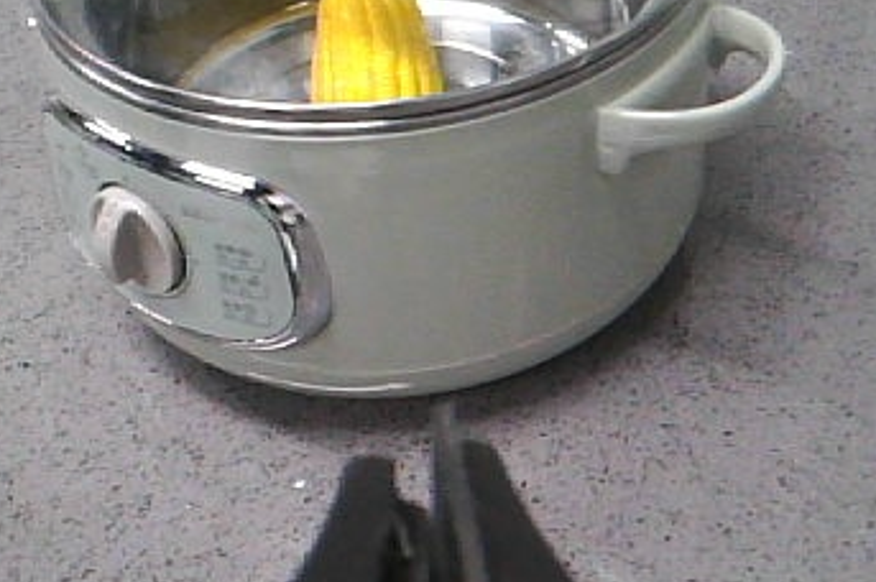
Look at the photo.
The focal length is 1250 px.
Query: Any idea how wide the knob near x=134, y=241 is? Reply in plain English.
Result: The estimated width of the knob near x=134, y=241 is 1.5 inches.
Query: What's the camera's distance to the corn near x=371, y=54? Reply in plain English.
Result: The corn near x=371, y=54 lies at roughly 18.1 inches from the camera.
Query: Depth of the pot near x=389, y=246 from the viewer? Reply in plain English.
Result: The pot near x=389, y=246 is at a depth of 15.1 inches.
